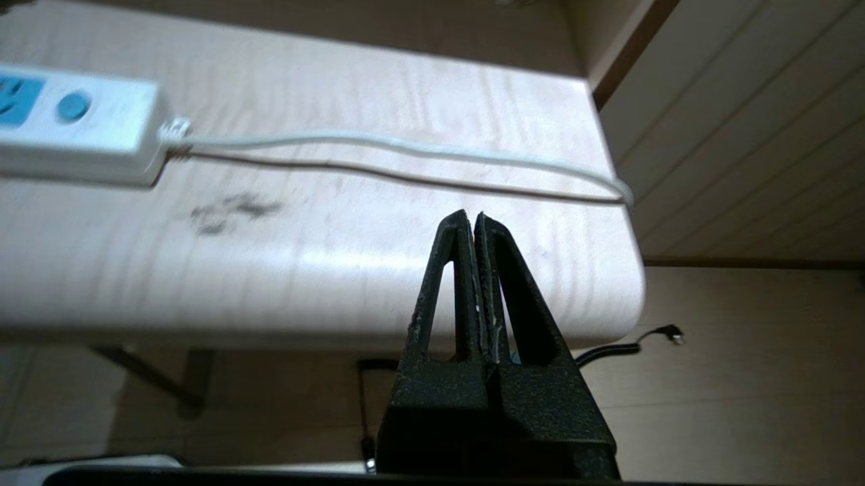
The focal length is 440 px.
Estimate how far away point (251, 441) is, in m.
0.921
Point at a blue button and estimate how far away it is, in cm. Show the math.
Position in the image: (73, 106)
Endpoints: (61, 118), (85, 94)
Apparent size = √((85 - 61)² + (118 - 94)²) = 34 px
True size ≈ 1.7 cm
Distance = focal length × true size / apparent size = 440 × 1.7 / 34 = 22.0 cm
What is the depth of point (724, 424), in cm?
115.7
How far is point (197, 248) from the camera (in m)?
0.230
